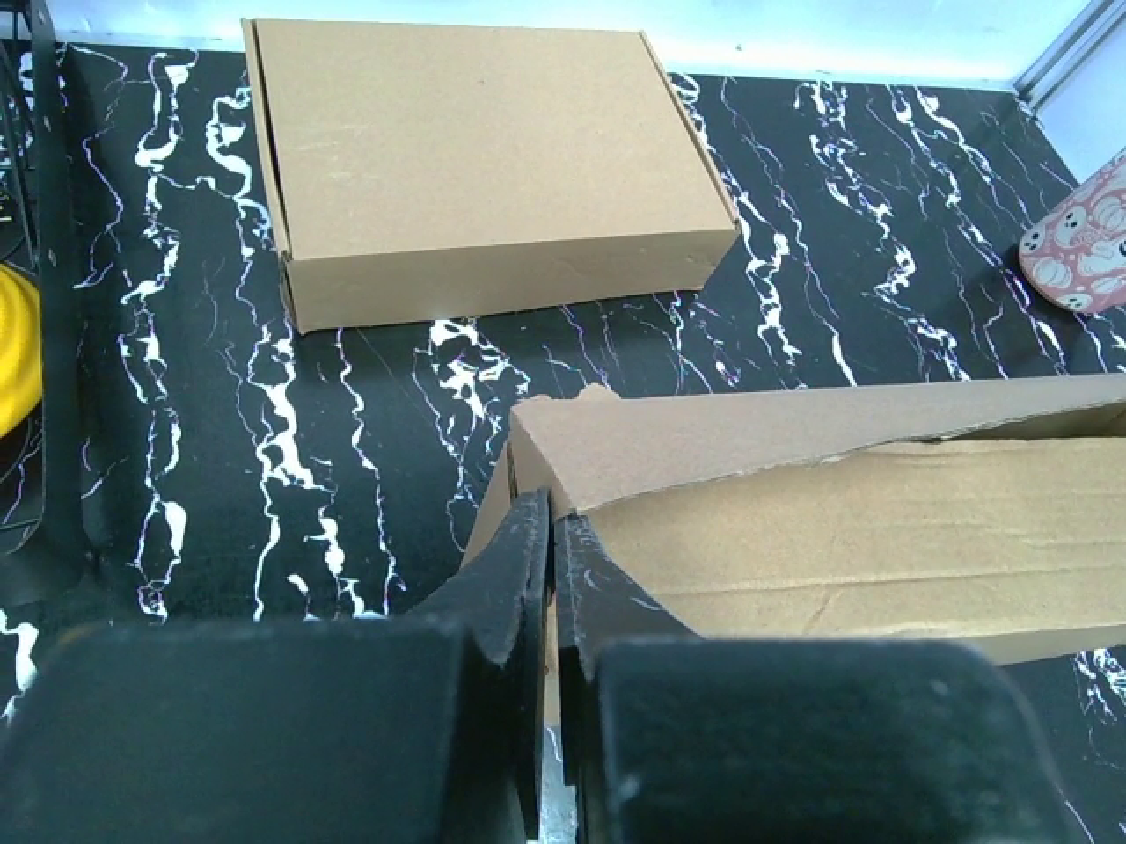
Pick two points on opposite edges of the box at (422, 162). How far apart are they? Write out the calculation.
Physical size ≈ 26.0 cm
Edge pixels: (265, 177), (696, 136)
Size in the image = sqrt((696 - 265)^2 + (177 - 136)^2) = 433 px
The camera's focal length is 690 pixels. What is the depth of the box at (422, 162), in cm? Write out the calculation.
Distance from the camera = focal length * physical size / size in the image = 690 * 26.0 / 433 = 41.4 cm
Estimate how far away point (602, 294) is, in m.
0.43
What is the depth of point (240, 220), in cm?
40.5
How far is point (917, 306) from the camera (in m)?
0.51
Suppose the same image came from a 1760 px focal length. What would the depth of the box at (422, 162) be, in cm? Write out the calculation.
Distance from the camera = focal length * physical size / size in the image = 1760 * 26.0 / 433 = 105.7 cm
